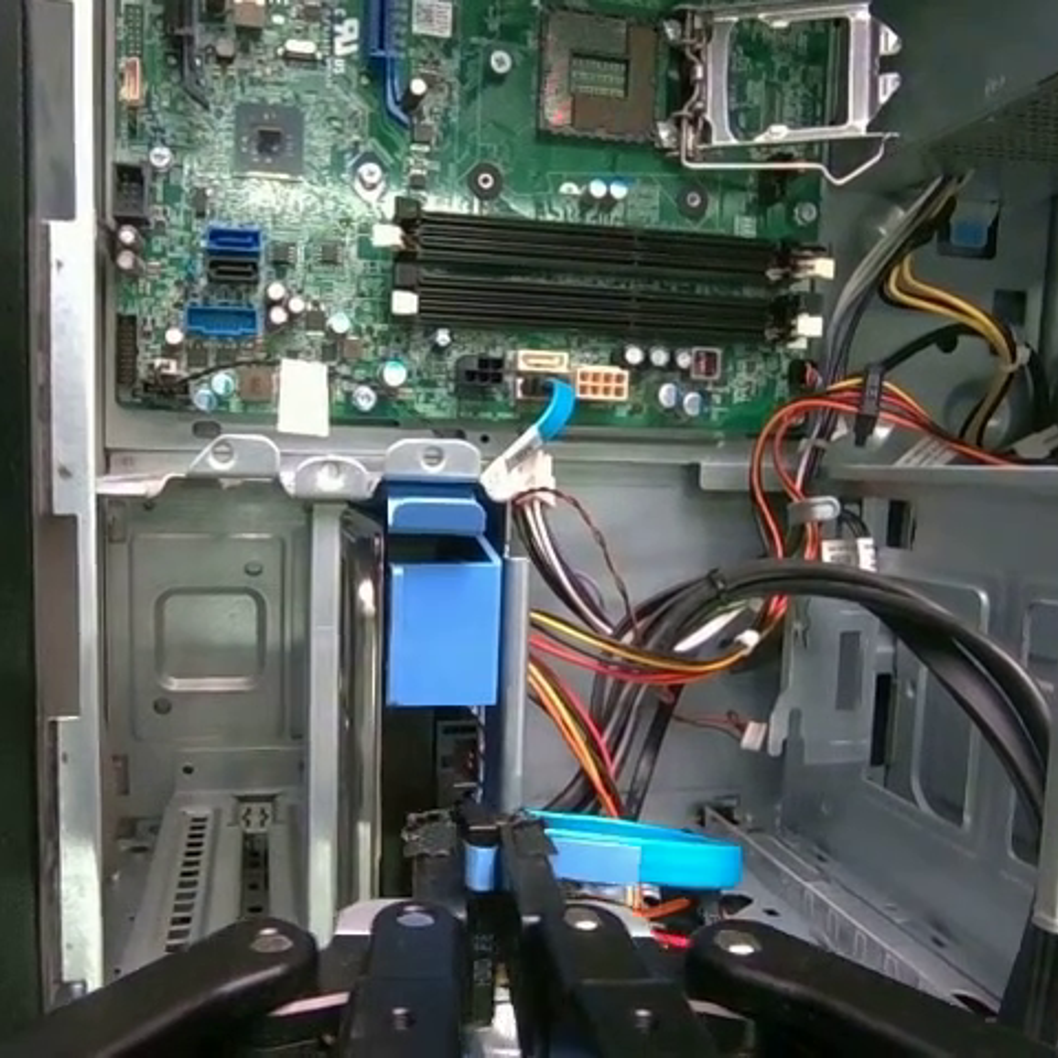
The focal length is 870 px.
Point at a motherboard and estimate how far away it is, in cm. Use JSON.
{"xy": [428, 199], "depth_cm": 29.3}
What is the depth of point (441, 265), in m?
0.29
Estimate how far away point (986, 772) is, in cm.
24.3
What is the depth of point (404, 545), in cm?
16.0
